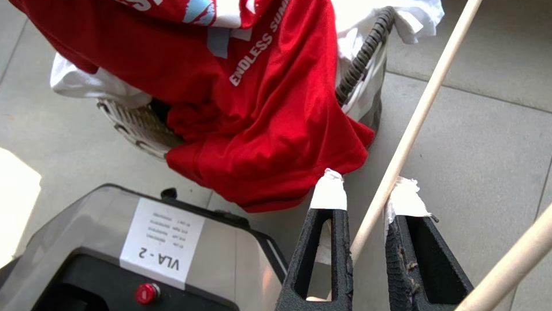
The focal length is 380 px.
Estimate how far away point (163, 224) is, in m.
0.49
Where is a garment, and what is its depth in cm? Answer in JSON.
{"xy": [258, 118], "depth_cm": 38.7}
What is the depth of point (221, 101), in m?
0.38
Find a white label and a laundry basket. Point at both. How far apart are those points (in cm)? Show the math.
White label: at (162, 237), depth ≈ 49.1 cm
Laundry basket: at (139, 125), depth ≈ 45.2 cm
Offset across the image ≈ 13.8 cm
Depth offset = 49.1 − 45.2 = 3.9 cm
Distance = √(offset across the image² + depth offset²) = √(13.8² + 3.9²) = 14.3 cm
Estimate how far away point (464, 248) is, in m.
0.67
